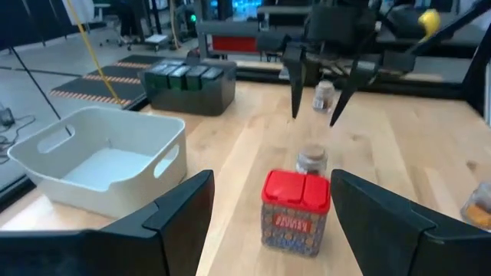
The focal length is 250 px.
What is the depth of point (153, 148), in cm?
40.7
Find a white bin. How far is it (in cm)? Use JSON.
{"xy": [113, 165], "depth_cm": 40.0}
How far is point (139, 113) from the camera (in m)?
0.378
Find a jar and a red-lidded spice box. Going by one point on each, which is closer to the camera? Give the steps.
Jar: pixel (312, 156), depth ~ 32.3 cm
Red-lidded spice box: pixel (295, 192), depth ~ 24.1 cm
Depths: 24.1 < 32.3
Answer: red-lidded spice box
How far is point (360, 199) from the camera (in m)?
0.082
